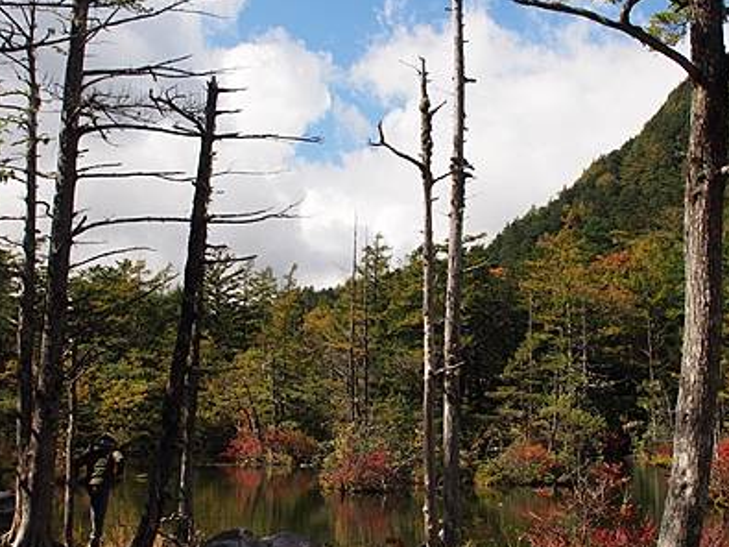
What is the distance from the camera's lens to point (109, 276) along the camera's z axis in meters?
19.6

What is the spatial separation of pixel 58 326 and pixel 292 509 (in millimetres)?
16459

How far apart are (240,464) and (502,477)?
14880 mm

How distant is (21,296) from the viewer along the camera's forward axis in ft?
40.3

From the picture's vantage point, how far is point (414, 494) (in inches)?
1123

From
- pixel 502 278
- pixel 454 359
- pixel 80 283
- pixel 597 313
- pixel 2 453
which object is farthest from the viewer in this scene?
pixel 502 278

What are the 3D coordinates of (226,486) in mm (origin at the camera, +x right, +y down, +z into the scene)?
(-5118, 7888, 29554)

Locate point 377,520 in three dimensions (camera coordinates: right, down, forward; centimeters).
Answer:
(37, 697, 2253)

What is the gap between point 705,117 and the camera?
581 centimetres

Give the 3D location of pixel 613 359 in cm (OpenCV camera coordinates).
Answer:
(1248, 430, 3960)

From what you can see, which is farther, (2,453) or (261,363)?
(261,363)

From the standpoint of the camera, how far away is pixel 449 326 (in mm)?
9964

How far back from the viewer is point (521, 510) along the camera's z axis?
22.6m

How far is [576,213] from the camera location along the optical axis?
69.2m

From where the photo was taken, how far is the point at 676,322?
41047 millimetres

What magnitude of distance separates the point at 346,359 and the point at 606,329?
42.9 feet

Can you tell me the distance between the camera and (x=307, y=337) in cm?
4802

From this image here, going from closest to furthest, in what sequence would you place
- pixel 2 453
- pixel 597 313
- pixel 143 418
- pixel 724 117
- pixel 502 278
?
pixel 724 117, pixel 143 418, pixel 2 453, pixel 597 313, pixel 502 278

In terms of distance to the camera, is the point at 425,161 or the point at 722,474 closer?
the point at 425,161

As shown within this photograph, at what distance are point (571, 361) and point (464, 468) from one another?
23.0 ft

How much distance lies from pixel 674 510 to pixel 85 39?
8.24 metres

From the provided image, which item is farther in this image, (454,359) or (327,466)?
(327,466)

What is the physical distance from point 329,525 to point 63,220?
559 inches
